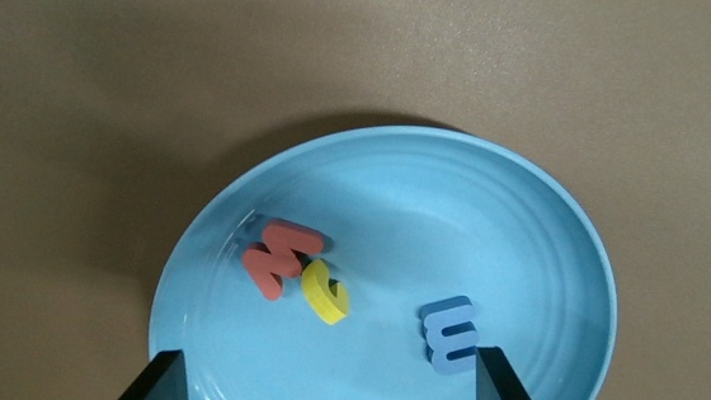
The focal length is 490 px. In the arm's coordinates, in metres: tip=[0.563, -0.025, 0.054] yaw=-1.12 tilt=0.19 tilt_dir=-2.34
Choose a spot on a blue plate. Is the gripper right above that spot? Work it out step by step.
Blue plate: pixel (431, 215)
Where the gripper would land: (331, 304)
Offset right in the picture ≈ 0.043 m
Offset up in the picture ≈ 0.028 m
Picture right, in the arm's axes = (cos(yaw), sin(yaw)) = (cos(-1.12), sin(-1.12)) = (0.436, -0.900)
Picture up, in the arm's axes = (-sin(yaw), cos(yaw)) = (0.900, 0.436)
Move = offset right * picture right + offset up * picture up = 0.043 * (0.436, -0.900) + 0.028 * (0.900, 0.436) = (0.044, -0.026) m
Goal = tip + move = (0.563, -0.025) + (0.044, -0.026) = (0.607, -0.051) m
Distance to move = sqrt(0.044^2 + (-0.026)^2) = 0.051 m
Lined up (within 0.02 m)? 0.051 >= 0.02, so no
